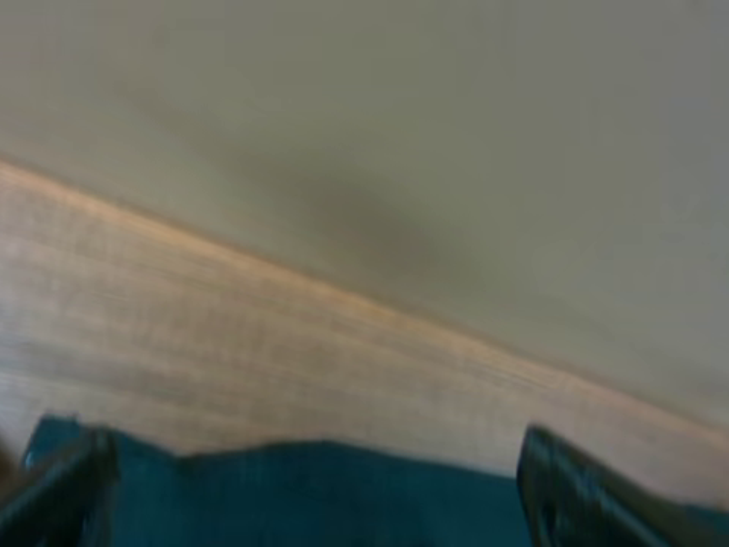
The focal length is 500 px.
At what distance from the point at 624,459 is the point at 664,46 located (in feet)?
1.04

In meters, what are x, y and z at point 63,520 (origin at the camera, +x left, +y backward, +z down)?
(0.047, -0.073, 0.039)

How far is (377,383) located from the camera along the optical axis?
11.96 inches

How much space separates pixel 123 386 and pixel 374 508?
0.15m

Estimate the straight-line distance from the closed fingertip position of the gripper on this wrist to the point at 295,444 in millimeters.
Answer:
177

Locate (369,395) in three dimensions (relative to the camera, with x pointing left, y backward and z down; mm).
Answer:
(-3, -297, 73)

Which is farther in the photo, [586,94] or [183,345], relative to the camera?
[183,345]

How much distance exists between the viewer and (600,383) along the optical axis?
1.346ft

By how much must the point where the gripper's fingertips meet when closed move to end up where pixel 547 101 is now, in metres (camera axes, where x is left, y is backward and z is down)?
(-0.078, -0.099, -0.100)

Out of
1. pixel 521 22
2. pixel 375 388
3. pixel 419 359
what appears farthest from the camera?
pixel 419 359

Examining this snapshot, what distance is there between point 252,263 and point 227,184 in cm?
6.3

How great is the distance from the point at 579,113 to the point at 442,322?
0.19 metres

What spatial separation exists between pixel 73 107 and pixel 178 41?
0.228ft

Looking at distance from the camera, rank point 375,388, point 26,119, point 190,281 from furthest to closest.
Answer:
point 375,388 → point 190,281 → point 26,119

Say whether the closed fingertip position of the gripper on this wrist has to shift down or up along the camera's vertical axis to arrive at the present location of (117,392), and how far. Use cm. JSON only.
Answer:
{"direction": "down", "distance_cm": 2.3}

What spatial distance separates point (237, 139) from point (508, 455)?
259 millimetres

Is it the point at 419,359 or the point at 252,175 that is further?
the point at 419,359

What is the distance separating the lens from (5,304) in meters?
0.22

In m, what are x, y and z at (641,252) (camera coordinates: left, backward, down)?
(-0.145, -0.270, -0.011)

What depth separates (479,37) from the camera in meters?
0.17

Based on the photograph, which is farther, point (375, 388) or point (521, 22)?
point (375, 388)

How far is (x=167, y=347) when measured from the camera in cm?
24.8

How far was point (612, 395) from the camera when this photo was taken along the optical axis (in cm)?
41.1

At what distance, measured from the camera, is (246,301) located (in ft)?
0.93

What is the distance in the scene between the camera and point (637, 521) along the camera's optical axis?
2.52 inches

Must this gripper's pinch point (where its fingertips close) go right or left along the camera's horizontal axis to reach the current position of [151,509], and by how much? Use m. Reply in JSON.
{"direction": "left", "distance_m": 0.086}

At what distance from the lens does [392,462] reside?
28.4cm
